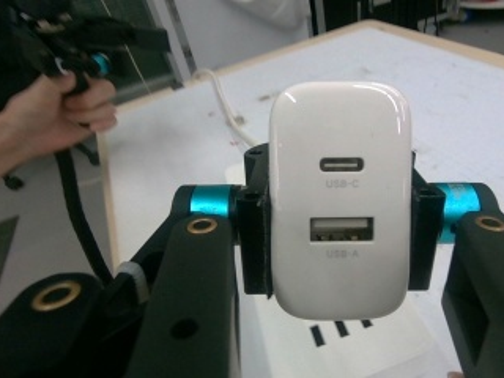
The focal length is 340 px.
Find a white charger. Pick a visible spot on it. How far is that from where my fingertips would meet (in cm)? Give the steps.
Where the fingertips would meet: pixel (325, 214), depth ≈ 11.2 cm
White charger: pixel (339, 131), depth ≈ 8.4 cm
Forward = object depth − fingertip depth = 8.4 − 11.2 = -2.8 cm
Right of the fingertips ≈ 0.1 cm
Down from the fingertips ≈ -2.2 cm
Total distance = √(forward² + right² + down²) = √((-2.8)² + 0.1² + (-2.2)²) = 3.6 cm
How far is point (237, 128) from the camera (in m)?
0.428
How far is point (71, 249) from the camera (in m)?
1.317
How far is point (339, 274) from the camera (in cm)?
8.8
